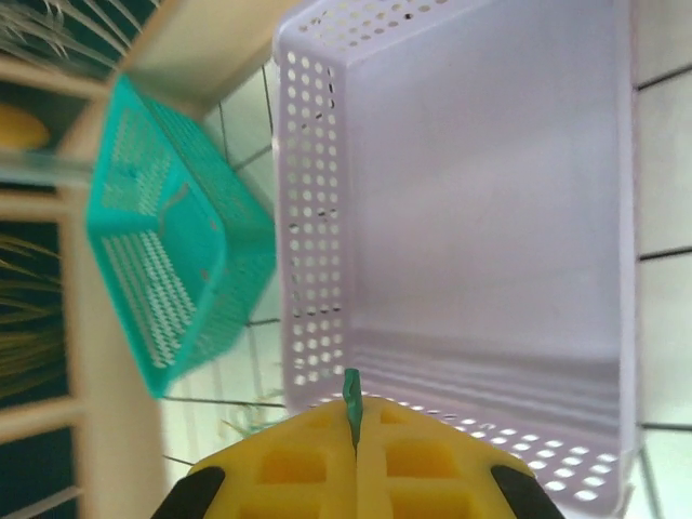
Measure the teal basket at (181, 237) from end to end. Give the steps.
Actual size ≈ 37.0 cm
Edge pixels: (120, 77), (227, 349)
Apparent size = sqrt((227 - 120)^2 + (349 - 77)^2) = 292 px
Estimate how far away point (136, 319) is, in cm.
56.4
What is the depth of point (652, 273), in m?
0.250
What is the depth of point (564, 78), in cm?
27.8
